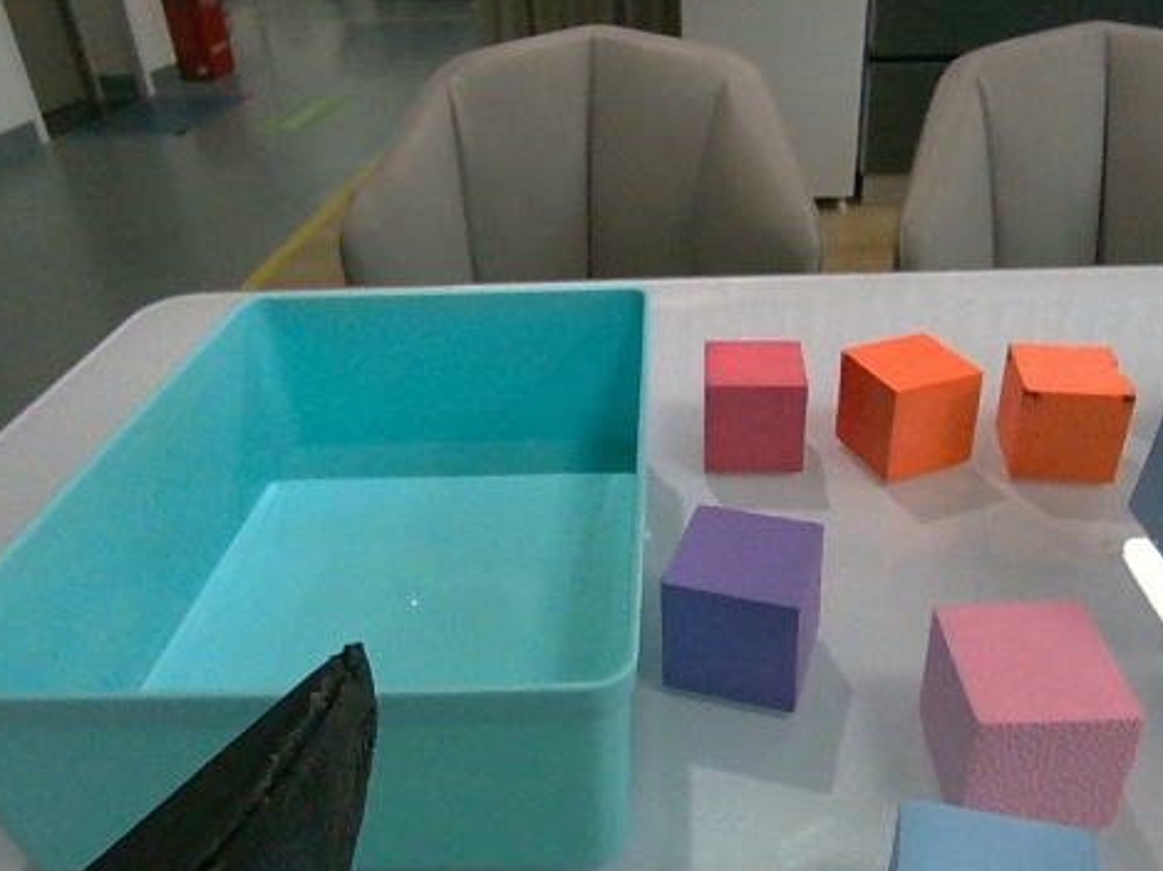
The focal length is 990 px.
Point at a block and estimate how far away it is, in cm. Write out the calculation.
Location: (742, 581)
Opposite edges: (724, 698), (755, 514)
Apparent span = sqrt((755 - 724)^2 + (698 - 514)^2) = 187 px
Real span: about 8.0 cm
Distance from the camera = focal length * real span / apparent span = 990 * 8.0 / 187 = 42.4 cm
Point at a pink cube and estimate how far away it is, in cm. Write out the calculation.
Location: (757, 390)
Opposite edges: (756, 341), (756, 472)
Apparent span = 472 - 341 = 131 px
Real span: about 7.8 cm
Distance from the camera = focal length * real span / apparent span = 990 * 7.8 / 131 = 58.9 cm
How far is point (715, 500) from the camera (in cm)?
56.7
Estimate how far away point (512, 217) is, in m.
1.051
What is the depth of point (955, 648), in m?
0.366
